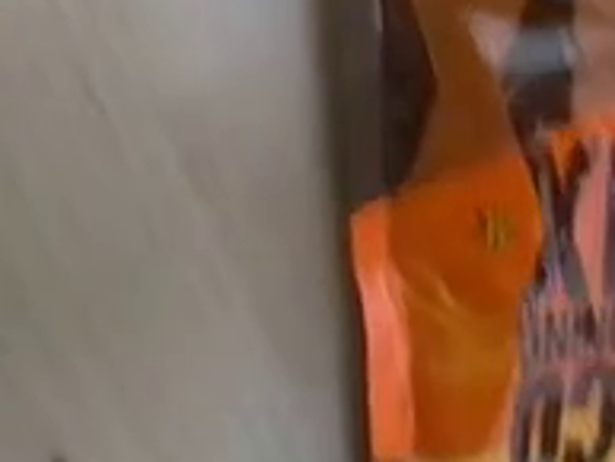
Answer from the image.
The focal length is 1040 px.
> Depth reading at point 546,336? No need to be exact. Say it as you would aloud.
fifteen centimetres
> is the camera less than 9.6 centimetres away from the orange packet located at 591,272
nope
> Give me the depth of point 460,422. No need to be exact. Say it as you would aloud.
fifteen centimetres
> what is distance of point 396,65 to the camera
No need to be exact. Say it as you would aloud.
fourteen centimetres
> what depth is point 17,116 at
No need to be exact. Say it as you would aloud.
fourteen centimetres
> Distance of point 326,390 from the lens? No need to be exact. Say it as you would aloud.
sixteen centimetres
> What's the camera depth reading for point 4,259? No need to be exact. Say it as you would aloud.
fourteen centimetres
